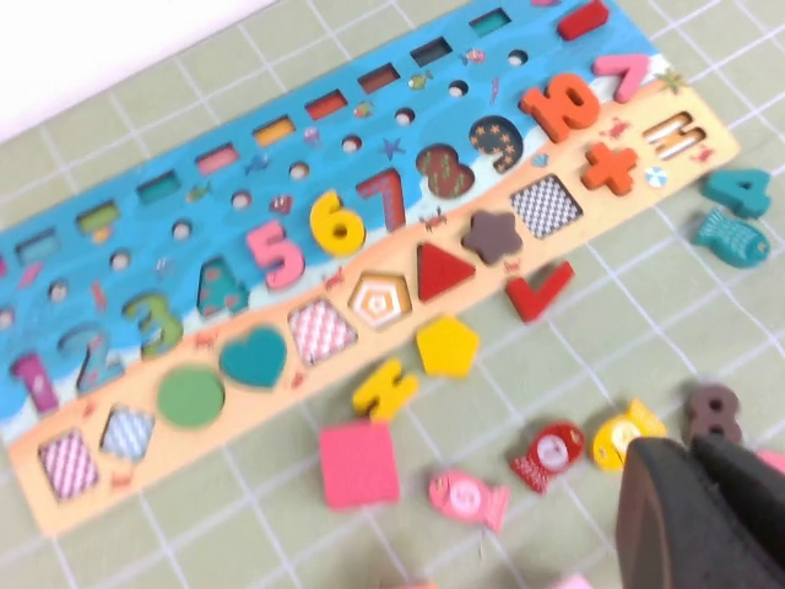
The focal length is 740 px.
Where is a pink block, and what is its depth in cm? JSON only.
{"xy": [358, 454], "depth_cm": 37.0}
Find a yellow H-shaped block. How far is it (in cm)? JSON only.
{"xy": [388, 389], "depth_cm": 40.0}
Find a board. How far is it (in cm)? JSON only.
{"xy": [187, 300], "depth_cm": 43.7}
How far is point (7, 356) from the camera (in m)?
0.427
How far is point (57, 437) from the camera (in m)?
0.409
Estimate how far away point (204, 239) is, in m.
0.451
